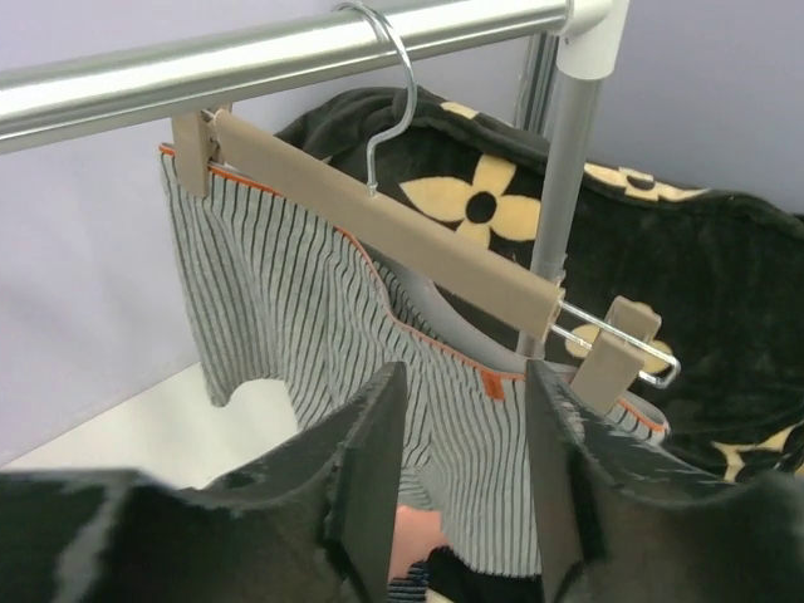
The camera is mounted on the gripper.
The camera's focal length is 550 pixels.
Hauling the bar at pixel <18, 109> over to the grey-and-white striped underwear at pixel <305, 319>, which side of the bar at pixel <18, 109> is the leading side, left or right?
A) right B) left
A
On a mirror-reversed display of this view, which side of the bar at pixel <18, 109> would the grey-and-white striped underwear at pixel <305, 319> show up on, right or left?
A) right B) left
B
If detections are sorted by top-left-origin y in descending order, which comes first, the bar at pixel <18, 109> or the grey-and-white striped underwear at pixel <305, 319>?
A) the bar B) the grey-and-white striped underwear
B
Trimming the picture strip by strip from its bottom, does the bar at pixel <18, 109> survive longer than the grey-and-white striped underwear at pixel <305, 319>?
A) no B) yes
B
